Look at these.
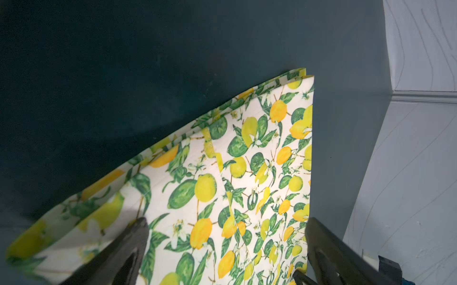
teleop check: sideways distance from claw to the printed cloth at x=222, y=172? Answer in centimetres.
0.1cm left or so.
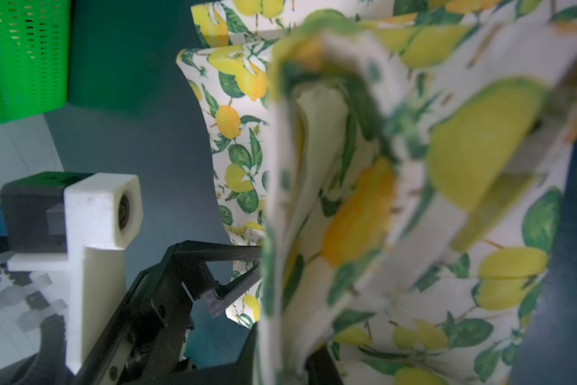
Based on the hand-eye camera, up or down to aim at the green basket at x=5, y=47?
I'd say up.
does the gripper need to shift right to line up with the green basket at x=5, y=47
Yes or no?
no
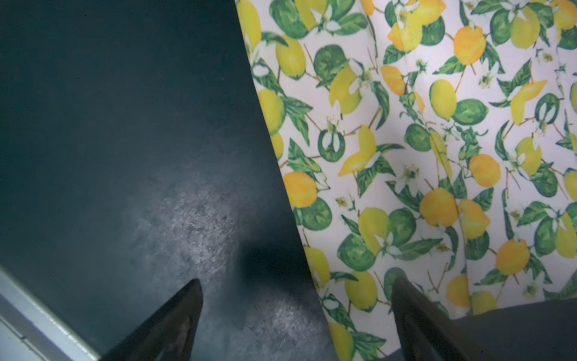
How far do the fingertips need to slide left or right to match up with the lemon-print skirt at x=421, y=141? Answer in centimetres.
My estimate is 8.5cm right.
